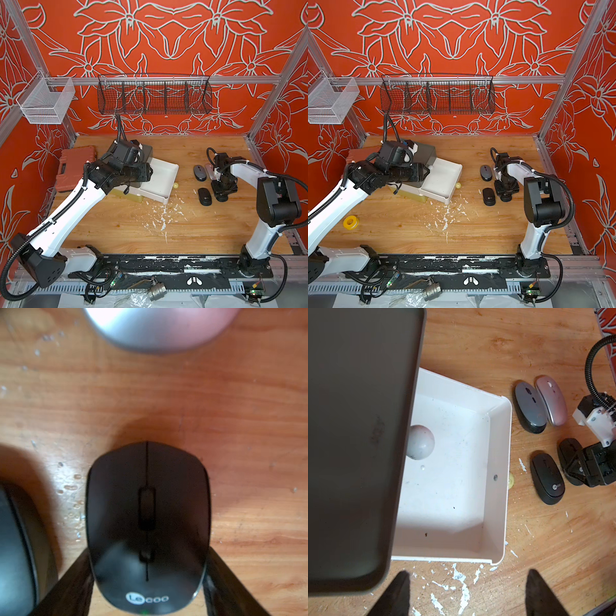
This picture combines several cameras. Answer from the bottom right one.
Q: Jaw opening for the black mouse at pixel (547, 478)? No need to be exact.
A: 6 centimetres
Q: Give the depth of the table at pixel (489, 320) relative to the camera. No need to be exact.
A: 49 centimetres
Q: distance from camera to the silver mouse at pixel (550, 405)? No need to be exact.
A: 48 centimetres
